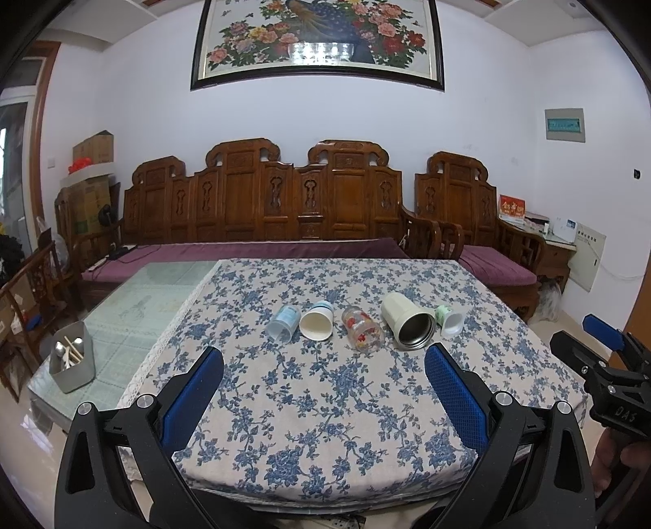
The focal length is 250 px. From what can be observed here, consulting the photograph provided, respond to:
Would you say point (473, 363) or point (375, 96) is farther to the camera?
point (375, 96)

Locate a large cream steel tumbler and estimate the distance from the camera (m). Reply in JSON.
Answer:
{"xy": [408, 326], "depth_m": 0.519}

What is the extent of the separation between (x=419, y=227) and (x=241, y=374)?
1119 millimetres

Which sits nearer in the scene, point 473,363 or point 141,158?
point 473,363

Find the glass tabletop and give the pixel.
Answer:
(134, 309)

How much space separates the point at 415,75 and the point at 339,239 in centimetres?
133.5

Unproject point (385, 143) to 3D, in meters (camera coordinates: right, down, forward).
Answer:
(0.401, -0.889, 1.469)

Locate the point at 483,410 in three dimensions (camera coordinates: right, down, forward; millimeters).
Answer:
(54, 45, 63)

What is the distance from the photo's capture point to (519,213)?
4.952ft

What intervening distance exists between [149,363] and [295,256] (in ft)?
3.166

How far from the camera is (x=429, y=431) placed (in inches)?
12.46

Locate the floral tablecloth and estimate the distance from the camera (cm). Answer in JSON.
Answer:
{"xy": [326, 391], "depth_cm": 40.5}

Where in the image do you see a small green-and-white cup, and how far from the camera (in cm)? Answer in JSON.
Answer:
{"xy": [448, 320], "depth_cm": 53.1}

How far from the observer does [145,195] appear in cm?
148.5

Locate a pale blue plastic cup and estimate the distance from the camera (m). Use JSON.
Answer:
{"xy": [283, 322], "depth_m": 0.502}

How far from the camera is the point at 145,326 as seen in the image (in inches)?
21.13

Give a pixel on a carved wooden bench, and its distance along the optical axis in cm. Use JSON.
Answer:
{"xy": [265, 212], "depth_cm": 155.2}

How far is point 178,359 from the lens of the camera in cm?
44.2

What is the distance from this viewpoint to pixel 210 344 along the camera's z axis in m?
0.493

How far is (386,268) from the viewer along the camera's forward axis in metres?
0.894

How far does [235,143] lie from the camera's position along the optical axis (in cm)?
142.6

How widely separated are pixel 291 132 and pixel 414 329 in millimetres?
1466

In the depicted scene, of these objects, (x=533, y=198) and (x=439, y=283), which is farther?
(x=533, y=198)
